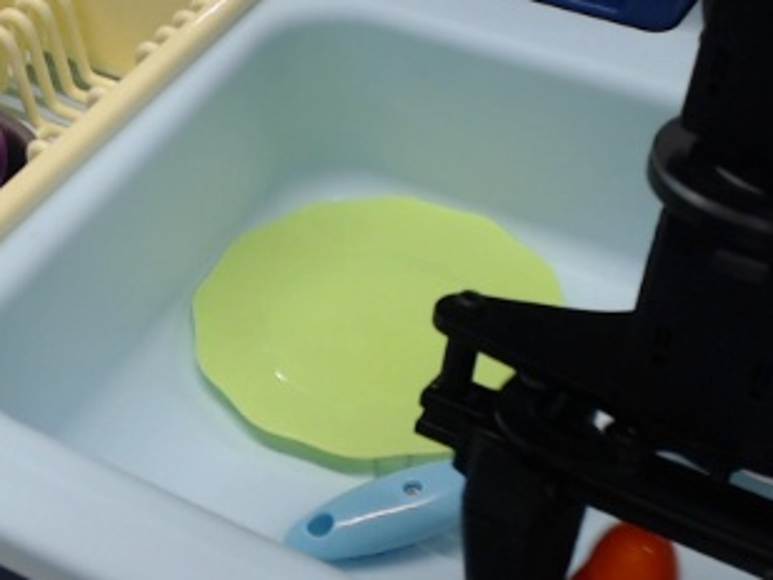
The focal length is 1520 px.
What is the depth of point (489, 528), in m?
0.28
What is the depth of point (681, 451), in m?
0.25
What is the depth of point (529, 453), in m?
0.27
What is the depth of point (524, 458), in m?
0.27
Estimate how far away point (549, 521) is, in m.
0.28
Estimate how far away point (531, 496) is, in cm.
27.2
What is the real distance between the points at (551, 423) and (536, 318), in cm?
1.9
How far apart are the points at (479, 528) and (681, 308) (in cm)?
6.2
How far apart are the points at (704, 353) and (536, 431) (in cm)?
3.8
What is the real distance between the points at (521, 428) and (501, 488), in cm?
1.2
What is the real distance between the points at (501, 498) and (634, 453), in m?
0.03
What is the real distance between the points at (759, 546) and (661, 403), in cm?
3.3
